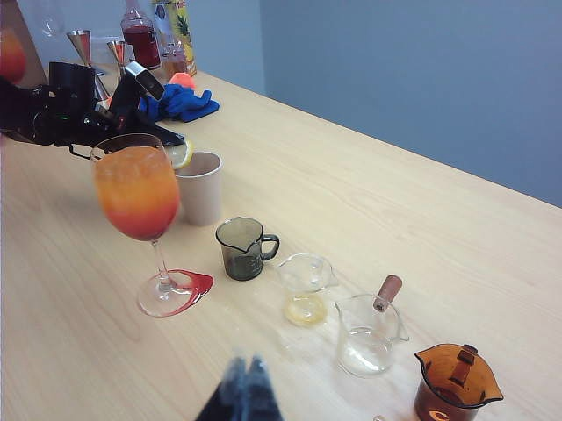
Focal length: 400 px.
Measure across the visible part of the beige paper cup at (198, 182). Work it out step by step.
Actual size ≈ 10.9 cm
Edges: (198, 152), (198, 224)
Size in pixels = 224 - 152 = 72 px
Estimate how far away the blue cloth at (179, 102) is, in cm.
89.4
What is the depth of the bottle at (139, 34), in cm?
116.1
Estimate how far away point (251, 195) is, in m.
0.667
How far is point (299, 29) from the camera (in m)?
2.130
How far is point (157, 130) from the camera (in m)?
0.572
